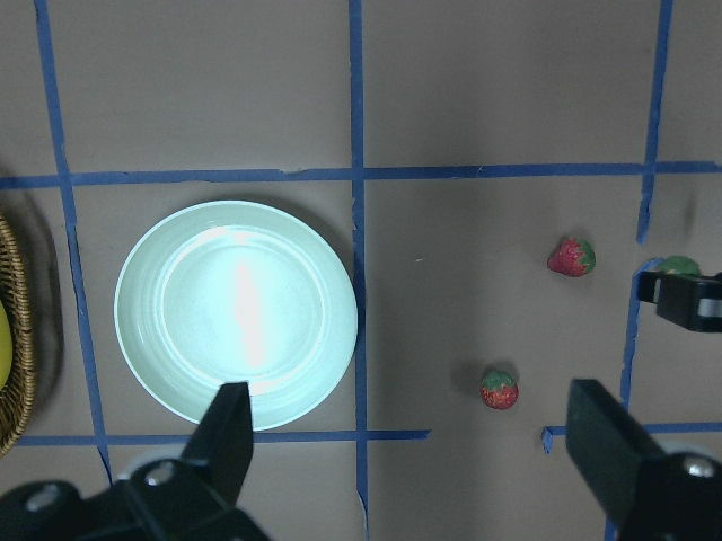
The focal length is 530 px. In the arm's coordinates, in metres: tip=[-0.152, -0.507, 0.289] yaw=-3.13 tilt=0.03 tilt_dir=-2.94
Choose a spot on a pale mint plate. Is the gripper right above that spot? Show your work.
Pale mint plate: pixel (234, 293)
Spot straight below the gripper: (381, 246)
Error right in the picture ≈ -0.124 m
Error up in the picture ≈ -0.038 m
Picture right, in the arm's axes = (cos(yaw), sin(yaw)) = (cos(-3.13), sin(-3.13)) = (-1.000, -0.012)
Picture up, in the arm's axes = (-sin(yaw), cos(yaw)) = (0.012, -1.000)
Move = error right * picture right + error up * picture up = -0.124 * (-1.000, -0.012) + (-0.038) * (0.012, -1.000) = (0.124, 0.039) m
New position = tip + move = (-0.152, -0.507) + (0.124, 0.039) = (-0.028, -0.468) m
Length of the move = sqrt(0.124^2 + 0.039^2) = 0.130 m
Lined up (within 0.02 m)? 0.130 >= 0.02, so no
